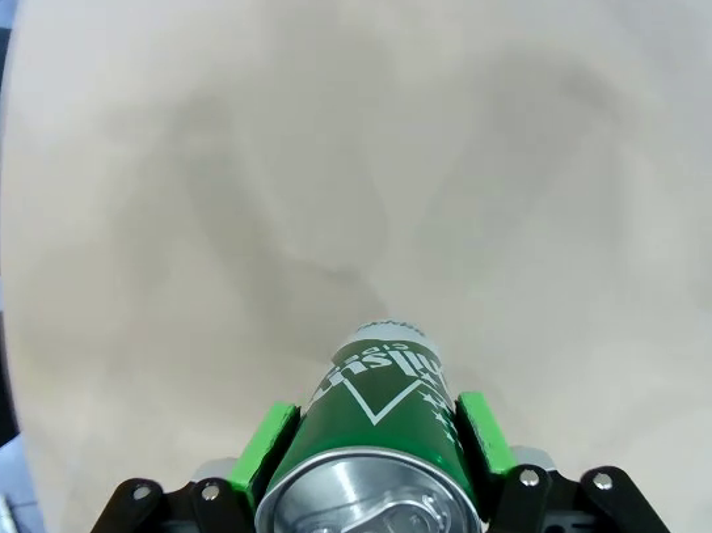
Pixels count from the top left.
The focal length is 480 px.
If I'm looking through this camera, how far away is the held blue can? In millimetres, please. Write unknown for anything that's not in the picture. unknown
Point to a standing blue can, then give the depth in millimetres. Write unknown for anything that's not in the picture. unknown
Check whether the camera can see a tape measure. no
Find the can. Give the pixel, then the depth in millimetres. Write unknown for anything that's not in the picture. (383, 392), 122 millimeters
